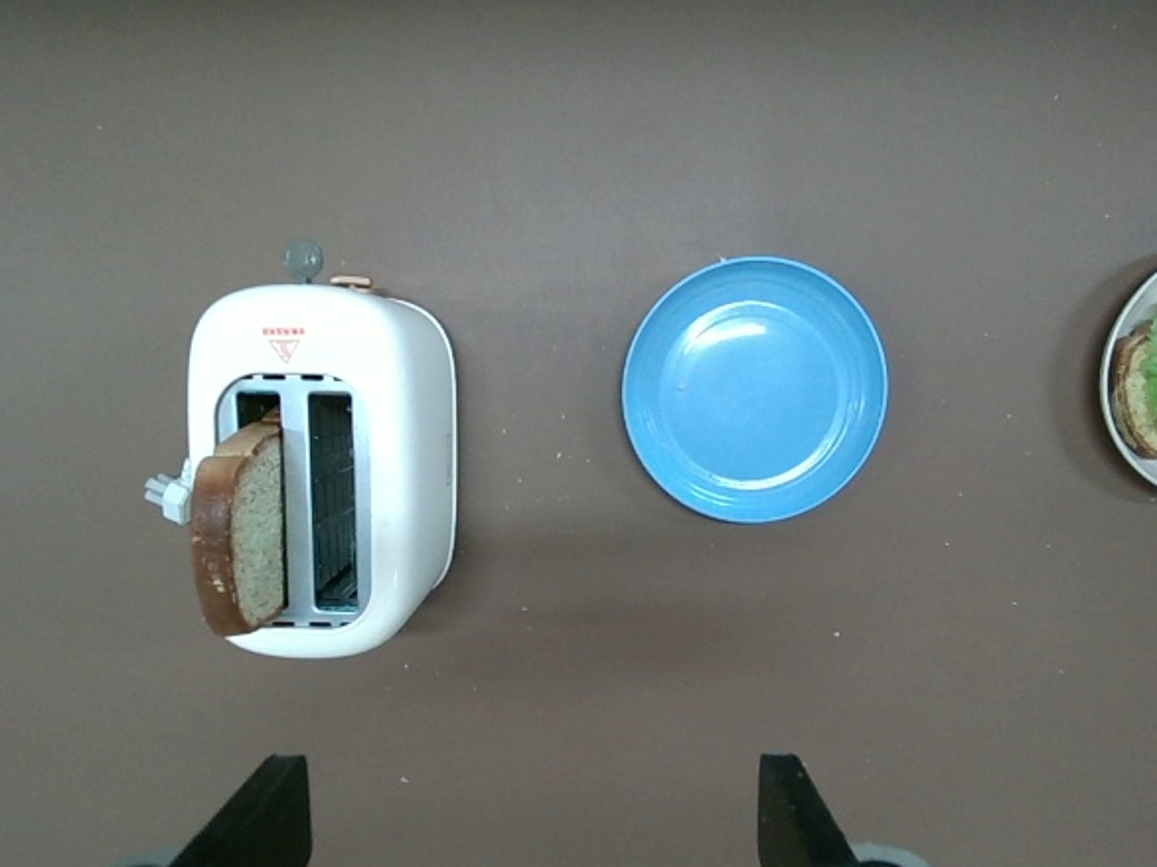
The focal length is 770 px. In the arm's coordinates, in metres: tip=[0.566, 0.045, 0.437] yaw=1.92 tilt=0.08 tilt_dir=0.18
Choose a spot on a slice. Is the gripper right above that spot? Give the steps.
Slice: at (237, 488)
Going straight down, the gripper lands at: (580, 465)
Gap right in the picture: about -0.165 m
Gap up in the picture: about 0.025 m (measured in the arm's xy plane; from this camera angle, the point appears below the landing spot)
Picture right, in the arm's axes = (cos(yaw), sin(yaw)) = (cos(1.92), sin(1.92)) = (-0.342, 0.940)
Picture up, in the arm's axes = (-sin(yaw), cos(yaw)) = (-0.940, -0.342)
Move = gap right * picture right + gap up * picture up = -0.165 * (-0.342, 0.940) + 0.025 * (-0.940, -0.342) = (0.033, -0.164) m
Goal = tip + move = (0.566, 0.045) + (0.033, -0.164) = (0.599, -0.119) m
Length of the move = sqrt(0.033^2 + (-0.164)^2) = 0.167 m
Lined up (within 0.02 m)? 0.167 >= 0.02, so no
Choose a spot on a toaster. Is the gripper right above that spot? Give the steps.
Toaster: at (352, 364)
Going straight down, the gripper lands at: (580, 465)
Gap right in the picture: about -0.123 m
Gap up in the picture: about 0.084 m
Picture right, in the arm's axes = (cos(yaw), sin(yaw)) = (cos(1.92), sin(1.92)) = (-0.342, 0.940)
Picture up, in the arm's axes = (-sin(yaw), cos(yaw)) = (-0.940, -0.342)
Move = gap right * picture right + gap up * picture up = -0.123 * (-0.342, 0.940) + 0.084 * (-0.940, -0.342) = (-0.037, -0.144) m
Goal = tip + move = (0.566, 0.045) + (-0.037, -0.144) = (0.529, -0.099) m
Length of the move = sqrt((-0.037)^2 + (-0.144)^2) = 0.149 m
Lined up (within 0.02 m)? 0.149 >= 0.02, so no
